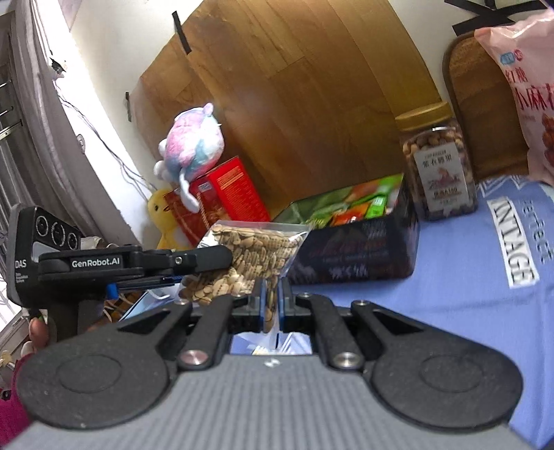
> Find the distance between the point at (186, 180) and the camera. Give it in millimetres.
Close to 487 millimetres.
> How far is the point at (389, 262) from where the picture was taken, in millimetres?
Maybe 256 millimetres.
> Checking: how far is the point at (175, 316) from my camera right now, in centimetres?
Its depth is about 7.6 centimetres.
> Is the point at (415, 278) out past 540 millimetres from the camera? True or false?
false
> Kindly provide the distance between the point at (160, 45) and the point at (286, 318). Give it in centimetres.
Around 67.1 centimetres.
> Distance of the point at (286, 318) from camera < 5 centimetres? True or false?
false
